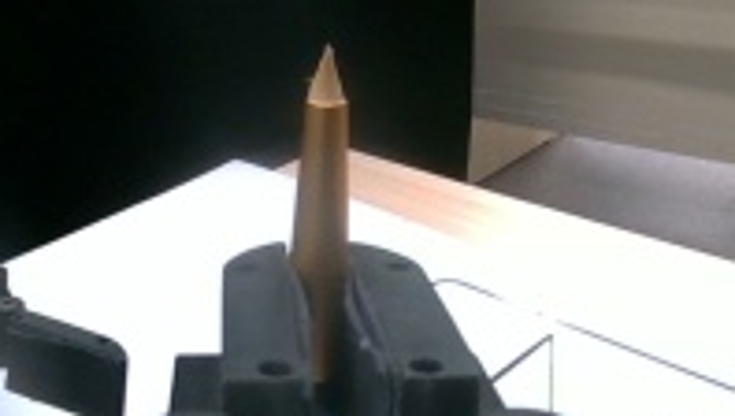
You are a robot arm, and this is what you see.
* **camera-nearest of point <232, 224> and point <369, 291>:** Point <369, 291>.
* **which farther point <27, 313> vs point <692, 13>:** Point <692, 13>.
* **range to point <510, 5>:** 67in.
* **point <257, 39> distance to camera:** 63in.
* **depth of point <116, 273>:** 20in.
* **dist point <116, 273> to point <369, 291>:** 18in.
